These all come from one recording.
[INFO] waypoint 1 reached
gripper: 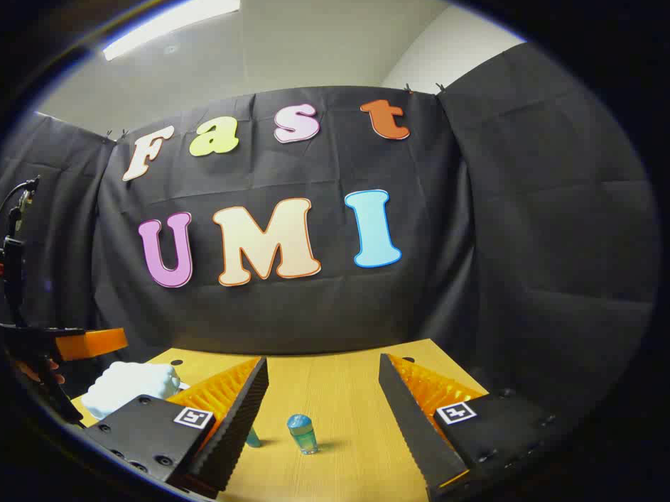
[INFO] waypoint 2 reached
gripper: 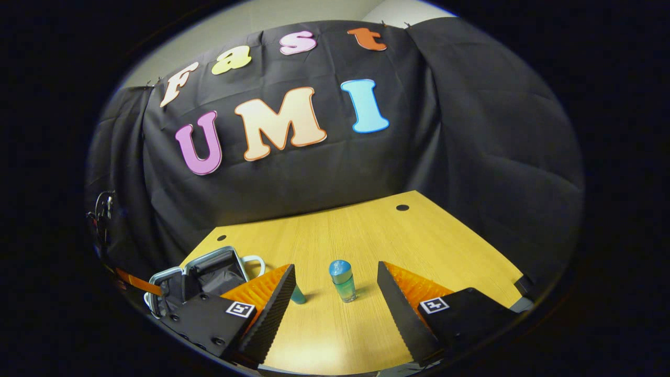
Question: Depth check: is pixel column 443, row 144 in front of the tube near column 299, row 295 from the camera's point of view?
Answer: no

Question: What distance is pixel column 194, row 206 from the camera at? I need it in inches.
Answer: 27.9 inches, roughly.

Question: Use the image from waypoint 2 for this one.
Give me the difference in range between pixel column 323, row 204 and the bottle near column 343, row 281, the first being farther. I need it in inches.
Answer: 20.4 inches more distance.

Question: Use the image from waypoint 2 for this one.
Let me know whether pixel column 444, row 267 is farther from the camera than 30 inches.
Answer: no

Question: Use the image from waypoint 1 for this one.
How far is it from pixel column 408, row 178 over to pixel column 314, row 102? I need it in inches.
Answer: Around 23.5 inches, point to point.

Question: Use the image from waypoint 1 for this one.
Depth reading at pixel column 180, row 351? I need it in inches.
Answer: About 29.4 inches from the camera.

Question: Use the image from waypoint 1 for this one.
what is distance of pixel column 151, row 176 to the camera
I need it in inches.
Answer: The depth is 29.9 inches.

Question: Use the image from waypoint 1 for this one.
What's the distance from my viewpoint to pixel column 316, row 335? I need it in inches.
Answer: About 30.3 inches.

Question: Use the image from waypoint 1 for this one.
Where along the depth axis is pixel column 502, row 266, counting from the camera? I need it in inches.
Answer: The camera is 29.6 inches from pixel column 502, row 266.

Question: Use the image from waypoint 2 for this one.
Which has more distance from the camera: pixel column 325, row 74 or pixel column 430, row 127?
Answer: It's pixel column 430, row 127.

